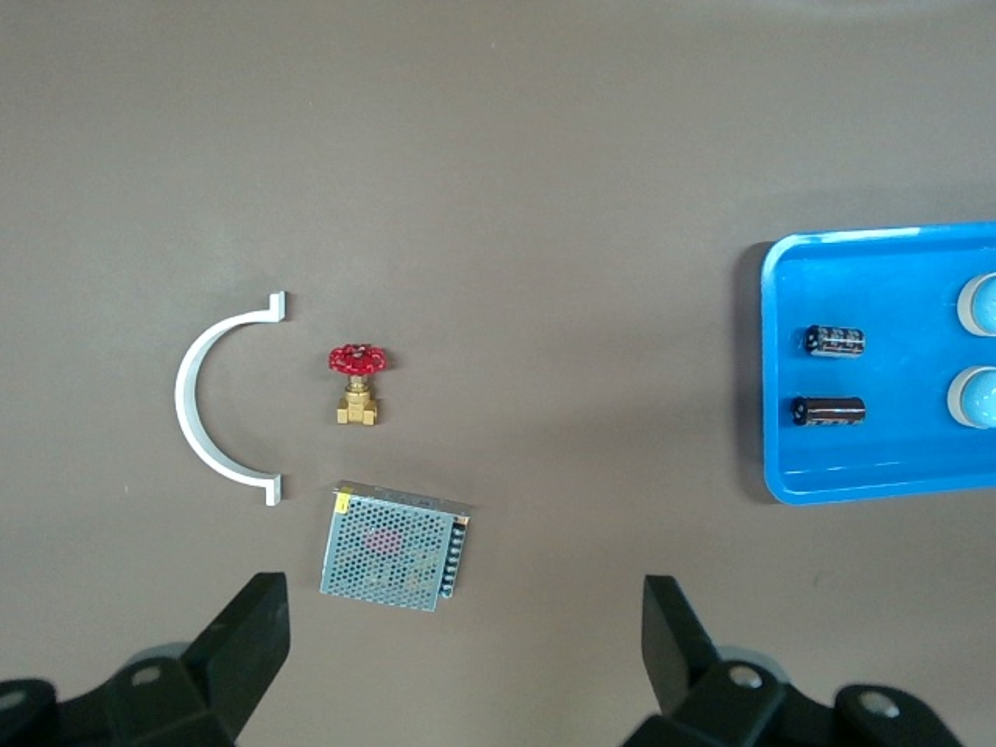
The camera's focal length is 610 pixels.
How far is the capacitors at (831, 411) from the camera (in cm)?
56.8
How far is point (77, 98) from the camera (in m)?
0.532
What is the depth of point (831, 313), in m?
0.603
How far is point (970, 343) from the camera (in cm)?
61.8
